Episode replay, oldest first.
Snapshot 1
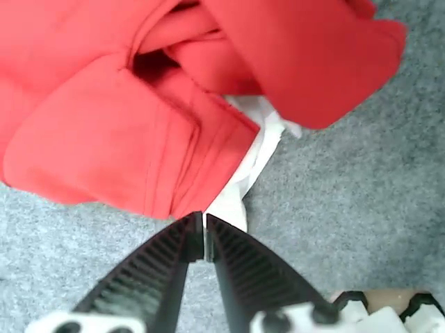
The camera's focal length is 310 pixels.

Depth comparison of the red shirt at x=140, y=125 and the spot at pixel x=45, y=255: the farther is the spot at pixel x=45, y=255.
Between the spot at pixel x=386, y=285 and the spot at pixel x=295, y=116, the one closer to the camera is the spot at pixel x=295, y=116.
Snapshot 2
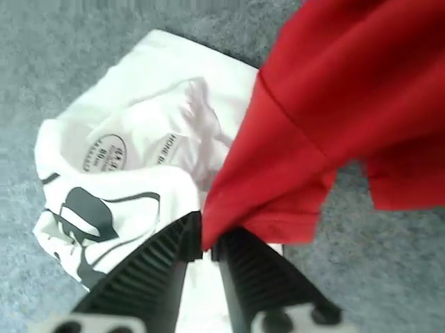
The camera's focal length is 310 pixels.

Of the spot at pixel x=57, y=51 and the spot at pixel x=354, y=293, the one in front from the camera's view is the spot at pixel x=354, y=293.
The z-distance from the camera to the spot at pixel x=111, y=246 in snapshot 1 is 24.4cm.
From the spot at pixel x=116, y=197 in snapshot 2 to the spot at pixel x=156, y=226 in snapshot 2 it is 2.7cm.
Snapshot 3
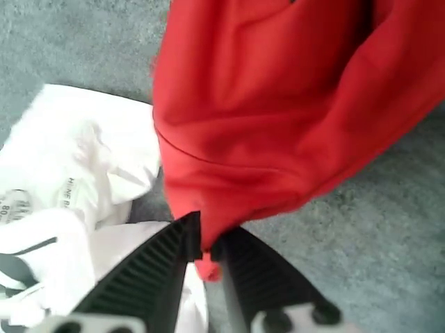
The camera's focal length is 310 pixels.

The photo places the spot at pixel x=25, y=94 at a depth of 23.4cm.
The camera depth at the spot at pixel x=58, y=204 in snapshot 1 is 23.5cm.
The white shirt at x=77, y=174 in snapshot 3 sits 18.9cm from the camera.
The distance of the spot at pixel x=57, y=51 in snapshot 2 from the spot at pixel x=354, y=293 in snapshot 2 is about 26.6cm.
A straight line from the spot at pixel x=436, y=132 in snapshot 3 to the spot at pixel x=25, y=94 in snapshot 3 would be 26.3cm long.
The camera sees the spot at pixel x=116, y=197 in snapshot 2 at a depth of 17.2cm.
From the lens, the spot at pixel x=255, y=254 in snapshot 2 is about 10.5cm away.
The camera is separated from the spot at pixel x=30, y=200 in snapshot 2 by 26.5cm.
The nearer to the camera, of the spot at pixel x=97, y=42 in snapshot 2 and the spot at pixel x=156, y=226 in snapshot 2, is the spot at pixel x=156, y=226 in snapshot 2.
